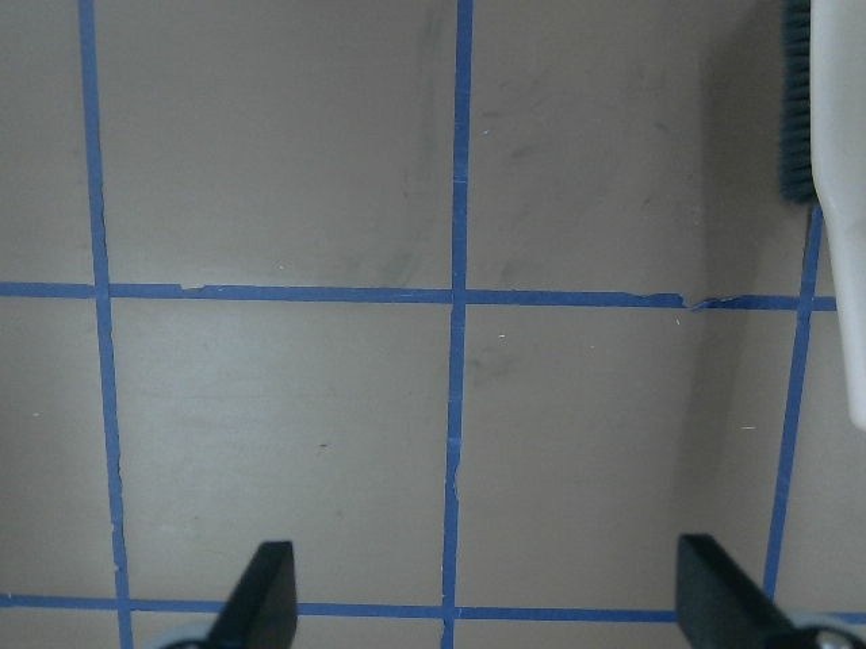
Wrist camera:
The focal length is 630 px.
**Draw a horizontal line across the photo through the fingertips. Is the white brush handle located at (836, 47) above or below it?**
above

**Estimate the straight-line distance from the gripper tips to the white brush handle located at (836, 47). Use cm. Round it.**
36 cm

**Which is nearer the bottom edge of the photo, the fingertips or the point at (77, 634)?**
the point at (77, 634)

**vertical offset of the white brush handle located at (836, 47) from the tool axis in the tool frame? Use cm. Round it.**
up by 20 cm

